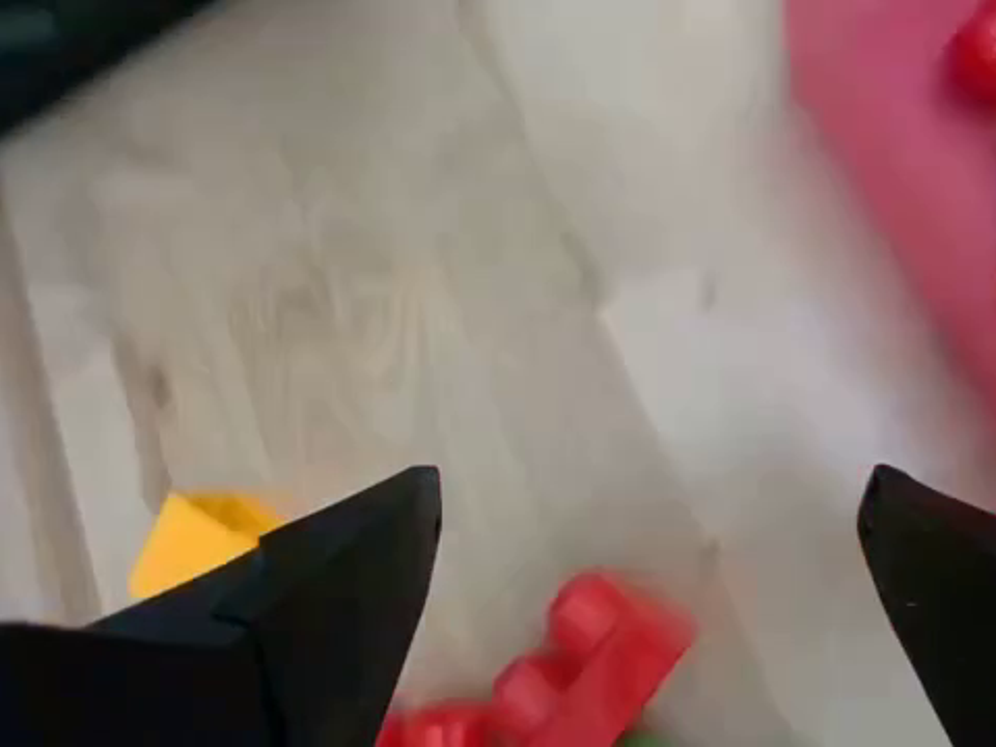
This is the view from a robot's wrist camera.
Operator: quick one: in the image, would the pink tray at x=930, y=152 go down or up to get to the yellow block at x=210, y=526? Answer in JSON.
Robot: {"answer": "down"}
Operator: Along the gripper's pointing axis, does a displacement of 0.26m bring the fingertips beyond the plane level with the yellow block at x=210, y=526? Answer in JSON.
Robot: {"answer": true}
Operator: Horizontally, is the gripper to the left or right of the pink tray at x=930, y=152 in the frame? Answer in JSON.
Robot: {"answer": "left"}
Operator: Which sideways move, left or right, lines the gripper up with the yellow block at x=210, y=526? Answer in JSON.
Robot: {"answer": "left"}
